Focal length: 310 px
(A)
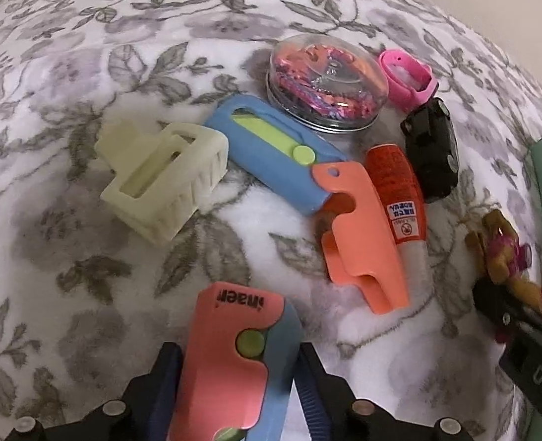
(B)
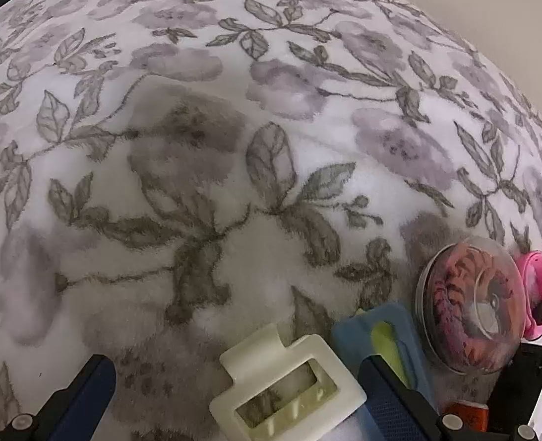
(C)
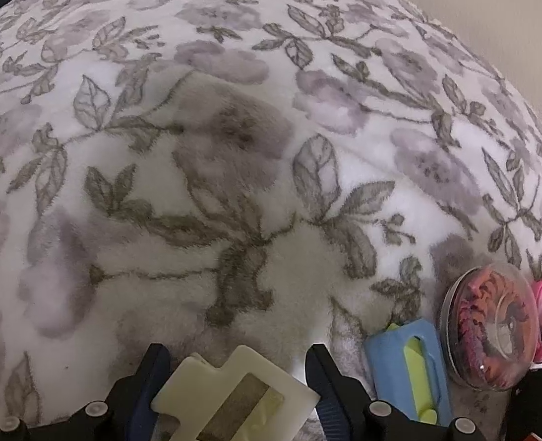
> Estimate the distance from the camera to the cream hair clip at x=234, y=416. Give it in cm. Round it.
Approximately 9 cm.
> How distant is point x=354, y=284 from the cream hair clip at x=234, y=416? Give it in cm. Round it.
My estimate is 8 cm.
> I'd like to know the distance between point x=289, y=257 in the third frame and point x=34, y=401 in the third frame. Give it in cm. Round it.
Roughly 15 cm in a straight line.
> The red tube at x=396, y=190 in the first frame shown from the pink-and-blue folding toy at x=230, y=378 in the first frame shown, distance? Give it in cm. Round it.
Close to 11 cm.
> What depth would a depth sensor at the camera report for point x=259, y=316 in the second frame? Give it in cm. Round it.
Point x=259, y=316 in the second frame sits about 13 cm away.
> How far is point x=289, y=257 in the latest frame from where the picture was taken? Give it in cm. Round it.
I'd estimate 14 cm.
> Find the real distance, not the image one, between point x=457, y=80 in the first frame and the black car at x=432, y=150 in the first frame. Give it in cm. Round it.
16 cm
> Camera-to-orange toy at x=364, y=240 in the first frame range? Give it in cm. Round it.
Maybe 12 cm.
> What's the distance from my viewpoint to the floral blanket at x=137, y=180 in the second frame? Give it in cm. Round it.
That's 15 cm.
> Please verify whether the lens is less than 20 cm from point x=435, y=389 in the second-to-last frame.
yep
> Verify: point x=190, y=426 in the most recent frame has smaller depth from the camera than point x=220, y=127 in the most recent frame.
yep
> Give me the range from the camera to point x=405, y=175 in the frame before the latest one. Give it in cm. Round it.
Estimated at 17 cm.
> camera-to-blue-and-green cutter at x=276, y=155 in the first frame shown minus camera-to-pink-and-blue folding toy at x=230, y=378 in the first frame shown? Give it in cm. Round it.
About 5 cm.
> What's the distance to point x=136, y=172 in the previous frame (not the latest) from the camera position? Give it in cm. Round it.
Its depth is about 15 cm.
